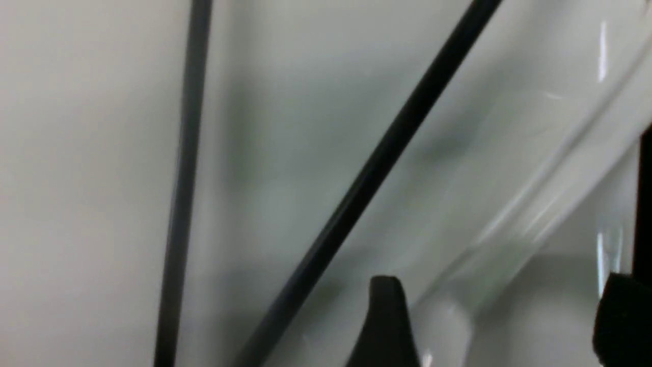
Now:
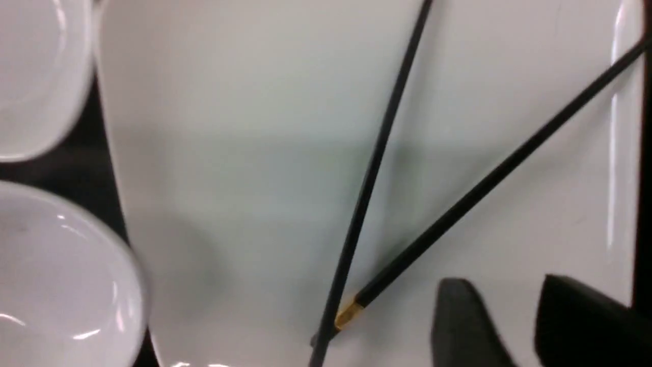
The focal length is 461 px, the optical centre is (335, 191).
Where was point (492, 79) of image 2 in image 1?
[324, 35]
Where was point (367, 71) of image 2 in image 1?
[109, 56]
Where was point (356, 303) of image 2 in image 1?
out of view
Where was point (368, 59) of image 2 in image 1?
[104, 34]
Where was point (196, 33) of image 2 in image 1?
out of view
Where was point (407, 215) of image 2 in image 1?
[250, 271]
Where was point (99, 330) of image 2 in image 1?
out of view
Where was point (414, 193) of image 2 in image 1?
[252, 237]
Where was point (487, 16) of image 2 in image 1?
out of view
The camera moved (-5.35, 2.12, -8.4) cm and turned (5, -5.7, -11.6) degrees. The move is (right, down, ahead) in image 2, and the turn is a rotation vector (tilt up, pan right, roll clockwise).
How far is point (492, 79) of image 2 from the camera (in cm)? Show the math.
Same point in image 1: (324, 35)
Lens distortion: small
Corrected for the turn = (324, 35) rotated by (-5, 5.7, 11.6) degrees = (396, 83)
Disparity in x = 396 - 492 = -96 px
Pixels from centre = 396 - 335 = 61 px
Depth = (focal length * move right - pixels from centre * move ahead) / disparity = (461 * (-5.35) - 61 * (-8.4)) / (-96) = (-2466.35 - (-512.4)) / (-96) = -1953.95 / (-96) = 20.4 cm
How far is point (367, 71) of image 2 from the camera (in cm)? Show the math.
Same point in image 1: (109, 56)
Lens distortion: small
Corrected for the turn = (109, 56) rotated by (-5, 5.7, 11.6) degrees = (193, 68)
Disparity in x = 193 - 367 = -174 px
Pixels from centre = 193 - 335 = -142 px
Depth = (focal length * move right - pixels from centre * move ahead) / disparity = (461 * (-5.35) - (-142) * (-8.4)) / (-174) = (-2466.35 - 1192.8) / (-174) = -3659.15 / (-174) = 21.0 cm
